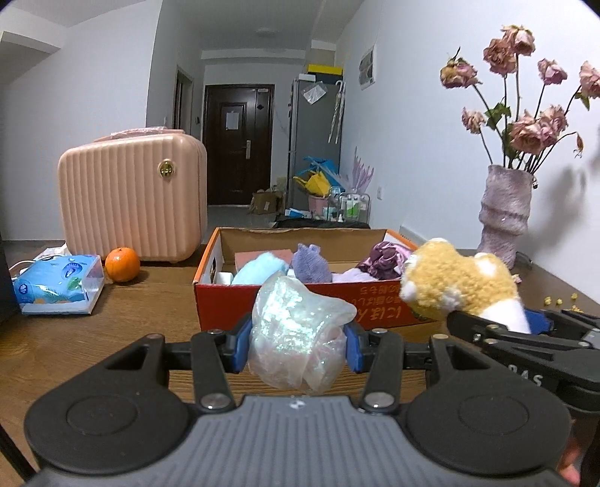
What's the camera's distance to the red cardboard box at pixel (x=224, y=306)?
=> Approx. 28.3 centimetres.
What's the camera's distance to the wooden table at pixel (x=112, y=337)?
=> Approx. 27.0 centimetres.
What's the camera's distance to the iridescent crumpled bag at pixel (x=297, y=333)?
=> Approx. 11.9 centimetres.
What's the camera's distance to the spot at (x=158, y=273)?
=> Approx. 44.4 centimetres.
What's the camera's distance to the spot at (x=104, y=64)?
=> Approx. 182.3 centimetres.
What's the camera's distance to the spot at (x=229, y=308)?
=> Approx. 28.5 centimetres.
